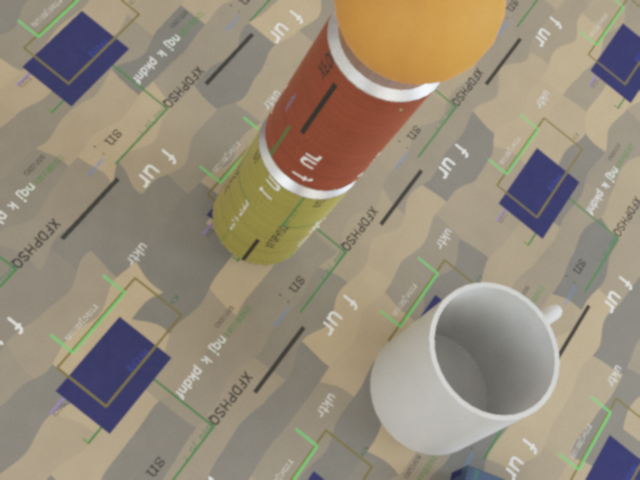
Distance from camera: which is greater, the mug at (475, 361) or the can at (336, 115)?
a) the can
b) the mug
=> b
Need depth of pixel (442, 355) from the camera.
a) 183.1 cm
b) 83.2 cm
=> b
At what distance from the camera does pixel (505, 401) appear?
a) 80.0 cm
b) 115.3 cm
c) 239.2 cm
d) 166.0 cm
=> a
What's the spatial distance between the mug at (475, 361) and the can at (336, 115)?
a) 27.4 cm
b) 47.8 cm
=> a
In the actual world, pixel (505, 401) is how far from pixel (389, 363)?
a) 17.9 cm
b) 1.8 cm
c) 3.9 cm
d) 8.4 cm
=> d
Give me the range from the camera to pixel (327, 354).
a) 127.9 cm
b) 51.2 cm
c) 202.0 cm
d) 80.9 cm
=> d
Determine the additional camera distance of pixel (389, 363) over pixel (376, 62).
a) 41.3 cm
b) 21.4 cm
=> b
Report the depth value at pixel (448, 410).
a) 73.0 cm
b) 124.3 cm
c) 42.9 cm
=> a
